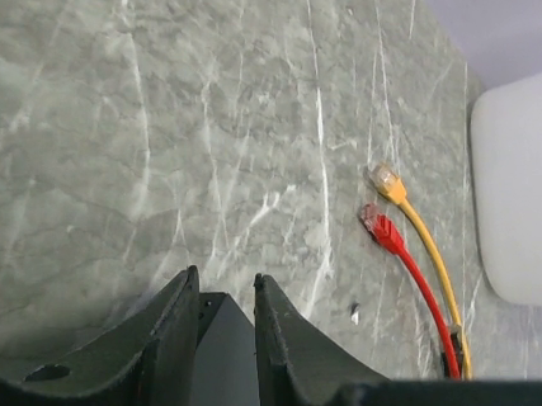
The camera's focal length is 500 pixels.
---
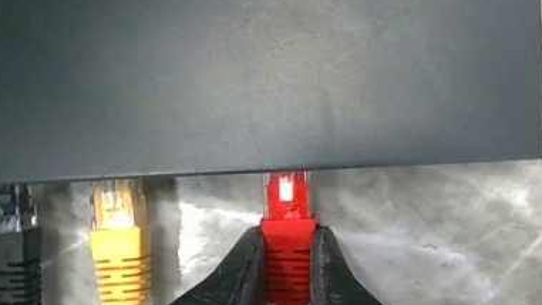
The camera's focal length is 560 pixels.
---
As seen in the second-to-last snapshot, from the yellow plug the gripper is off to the left.
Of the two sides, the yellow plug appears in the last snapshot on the left.
